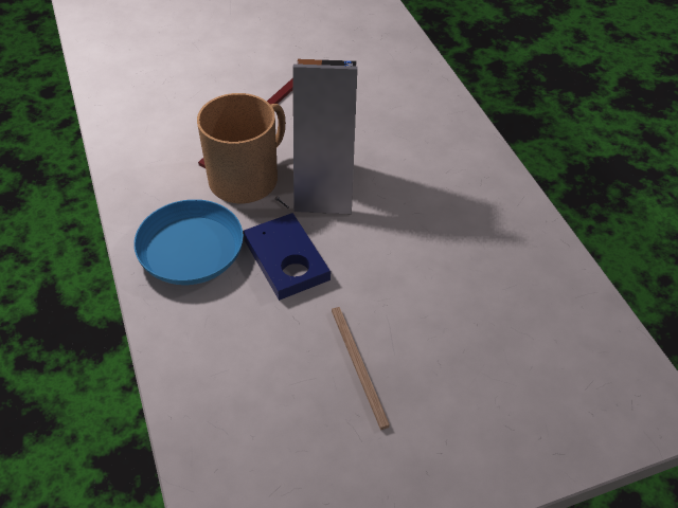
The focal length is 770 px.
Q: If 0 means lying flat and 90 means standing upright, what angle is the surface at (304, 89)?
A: Roughly 73°
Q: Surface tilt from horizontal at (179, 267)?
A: Roughly 0°
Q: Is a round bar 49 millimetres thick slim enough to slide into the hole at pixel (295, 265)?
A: No
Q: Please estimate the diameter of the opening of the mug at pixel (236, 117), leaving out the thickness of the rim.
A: Roughly 87 millimetres
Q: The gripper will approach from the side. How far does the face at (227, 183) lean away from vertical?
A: Roughly 1°
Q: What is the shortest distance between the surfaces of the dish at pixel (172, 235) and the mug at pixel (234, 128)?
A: Roughly 25 millimetres
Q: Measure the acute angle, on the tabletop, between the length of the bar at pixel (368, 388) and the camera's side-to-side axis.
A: Roughly 71°
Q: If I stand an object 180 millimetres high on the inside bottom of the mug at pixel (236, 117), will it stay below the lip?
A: No
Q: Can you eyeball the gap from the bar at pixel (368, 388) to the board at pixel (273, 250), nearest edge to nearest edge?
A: Roughly 41 millimetres
